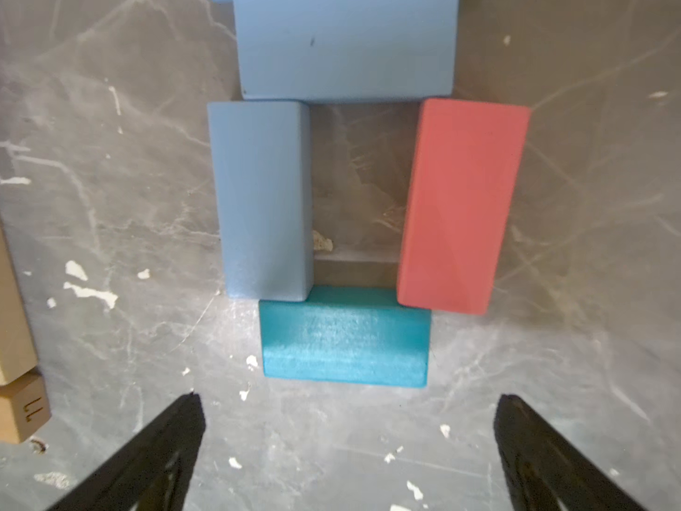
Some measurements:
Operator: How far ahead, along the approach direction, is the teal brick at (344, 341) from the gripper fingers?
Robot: ~0.020 m
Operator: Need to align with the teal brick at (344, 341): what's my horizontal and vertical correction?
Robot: right: 0.000 m / up: 0.007 m
